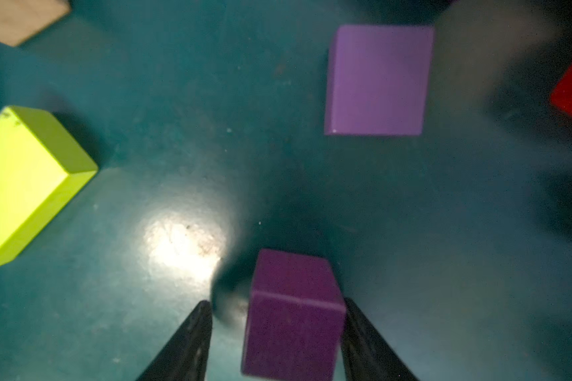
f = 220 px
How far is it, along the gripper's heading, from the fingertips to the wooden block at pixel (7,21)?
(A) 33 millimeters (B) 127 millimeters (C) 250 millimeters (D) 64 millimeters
A
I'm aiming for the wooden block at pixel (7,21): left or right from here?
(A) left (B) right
A
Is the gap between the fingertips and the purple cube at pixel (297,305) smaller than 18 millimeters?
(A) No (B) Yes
A
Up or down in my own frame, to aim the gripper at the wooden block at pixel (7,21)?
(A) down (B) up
B
